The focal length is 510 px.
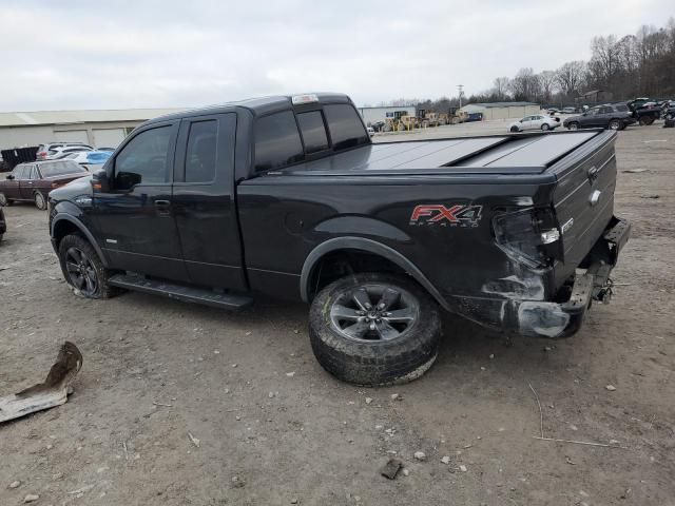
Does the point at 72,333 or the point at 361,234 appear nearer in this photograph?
the point at 361,234

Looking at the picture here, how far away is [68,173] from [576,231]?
1446 cm

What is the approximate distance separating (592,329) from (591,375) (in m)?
0.74

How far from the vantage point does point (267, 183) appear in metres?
3.80

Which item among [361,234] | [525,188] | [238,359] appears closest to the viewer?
[525,188]

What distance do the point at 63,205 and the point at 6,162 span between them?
34.4 meters

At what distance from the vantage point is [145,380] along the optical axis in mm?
3869

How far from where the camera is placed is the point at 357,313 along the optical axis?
11.7 ft

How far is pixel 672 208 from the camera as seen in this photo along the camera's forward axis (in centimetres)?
827

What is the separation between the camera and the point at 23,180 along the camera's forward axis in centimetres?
1439

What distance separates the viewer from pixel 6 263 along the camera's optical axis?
320 inches

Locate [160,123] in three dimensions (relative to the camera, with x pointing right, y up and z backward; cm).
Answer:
(-164, 120, -469)

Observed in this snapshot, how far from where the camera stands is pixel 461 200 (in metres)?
2.95

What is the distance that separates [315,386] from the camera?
357cm

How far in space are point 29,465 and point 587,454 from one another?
314cm

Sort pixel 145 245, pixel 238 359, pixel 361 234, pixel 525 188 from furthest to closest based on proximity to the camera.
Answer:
pixel 145 245 > pixel 238 359 > pixel 361 234 > pixel 525 188

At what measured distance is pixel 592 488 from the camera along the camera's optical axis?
7.99 ft

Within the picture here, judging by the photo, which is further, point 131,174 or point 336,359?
point 131,174

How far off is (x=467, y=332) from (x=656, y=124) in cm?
3652

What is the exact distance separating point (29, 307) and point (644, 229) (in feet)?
26.2

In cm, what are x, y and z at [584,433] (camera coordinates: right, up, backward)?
(139, -101, -283)

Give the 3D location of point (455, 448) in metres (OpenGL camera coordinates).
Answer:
(0.65, -1.09, -2.81)

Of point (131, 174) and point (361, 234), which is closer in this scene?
point (361, 234)
